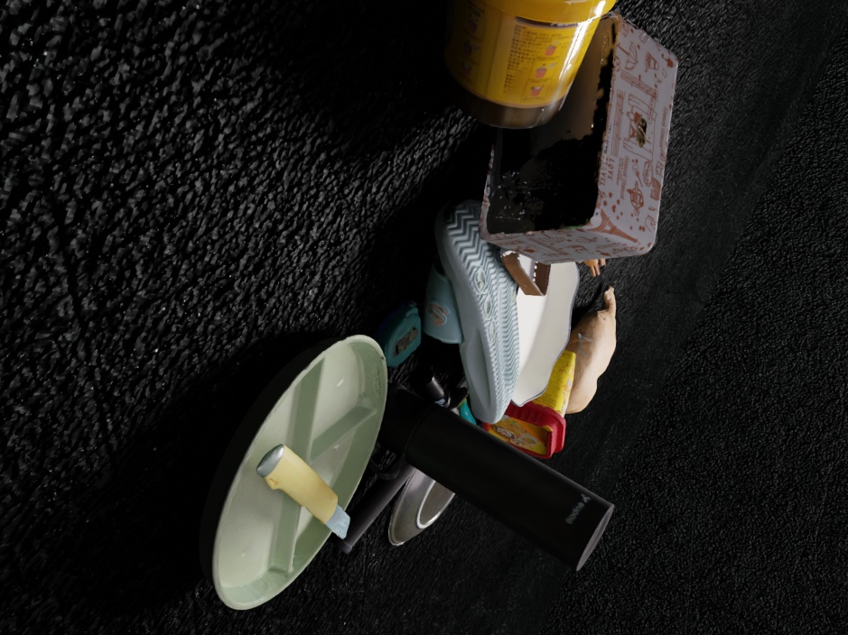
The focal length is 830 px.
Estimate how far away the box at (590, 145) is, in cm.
72.3
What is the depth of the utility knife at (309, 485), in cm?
64.8
